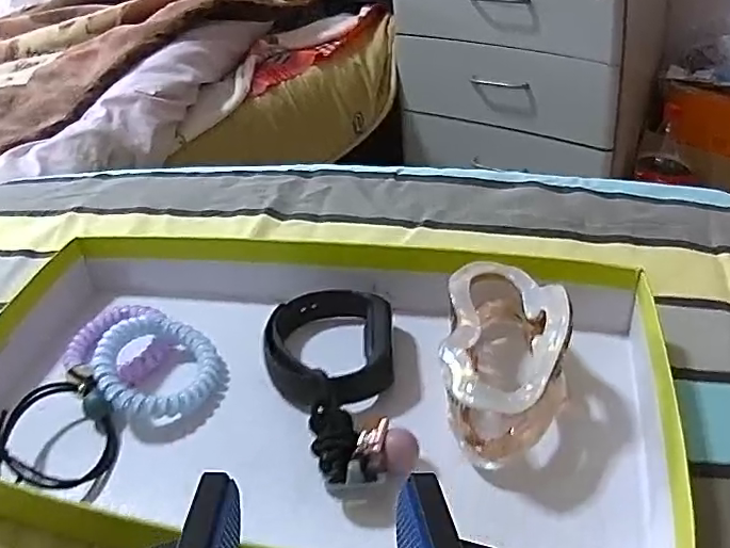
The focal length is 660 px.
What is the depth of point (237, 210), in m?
0.394
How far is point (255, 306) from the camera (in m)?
0.314
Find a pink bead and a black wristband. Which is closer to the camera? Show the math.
Pink bead: at (398, 449), depth ≈ 21.9 cm
Black wristband: at (296, 381), depth ≈ 25.0 cm
Comparison: 21.9 < 25.0
Closer to the camera: pink bead
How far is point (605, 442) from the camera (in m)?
0.227
